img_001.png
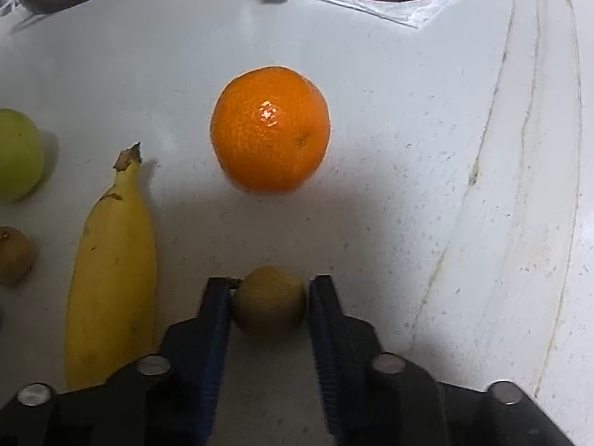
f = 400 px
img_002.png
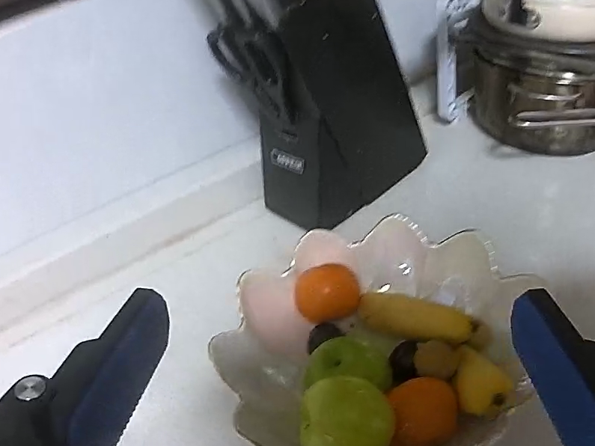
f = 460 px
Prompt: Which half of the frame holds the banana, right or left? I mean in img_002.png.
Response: right

